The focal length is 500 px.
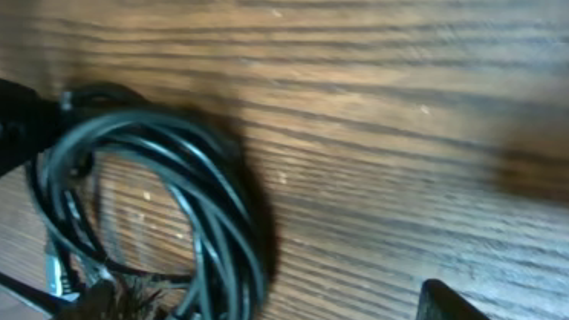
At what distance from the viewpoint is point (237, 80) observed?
0.15 m

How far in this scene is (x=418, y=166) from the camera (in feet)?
0.40

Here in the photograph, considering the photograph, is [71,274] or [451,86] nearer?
[451,86]

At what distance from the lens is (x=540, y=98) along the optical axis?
10.3cm

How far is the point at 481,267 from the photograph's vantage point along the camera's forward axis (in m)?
0.12

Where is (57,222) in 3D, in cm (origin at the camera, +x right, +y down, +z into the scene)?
(-9.2, 2.5, 20.3)

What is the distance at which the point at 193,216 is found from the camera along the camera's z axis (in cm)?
15.8

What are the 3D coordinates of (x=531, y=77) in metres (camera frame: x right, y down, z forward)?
(0.052, -0.017, 0.102)

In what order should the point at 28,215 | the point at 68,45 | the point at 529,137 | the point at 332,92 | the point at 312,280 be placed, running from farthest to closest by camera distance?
the point at 28,215 > the point at 68,45 > the point at 312,280 > the point at 332,92 > the point at 529,137

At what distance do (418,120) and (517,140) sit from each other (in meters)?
0.02

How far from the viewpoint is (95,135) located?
0.554 ft

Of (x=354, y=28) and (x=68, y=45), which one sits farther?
(x=68, y=45)

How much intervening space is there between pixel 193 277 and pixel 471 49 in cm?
11.4

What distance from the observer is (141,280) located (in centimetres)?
20.2

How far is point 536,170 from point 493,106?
0.054 ft

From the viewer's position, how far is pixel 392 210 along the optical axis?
0.429 ft

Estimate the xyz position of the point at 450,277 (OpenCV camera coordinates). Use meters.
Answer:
(0.042, 0.029, 0.128)

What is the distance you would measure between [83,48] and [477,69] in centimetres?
14.1

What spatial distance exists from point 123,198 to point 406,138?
121 mm

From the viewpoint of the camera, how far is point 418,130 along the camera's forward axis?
12.0 centimetres

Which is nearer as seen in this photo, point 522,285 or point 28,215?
point 522,285

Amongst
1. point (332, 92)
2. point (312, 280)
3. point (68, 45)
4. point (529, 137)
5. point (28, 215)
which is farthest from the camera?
point (28, 215)

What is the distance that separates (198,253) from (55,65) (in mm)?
99
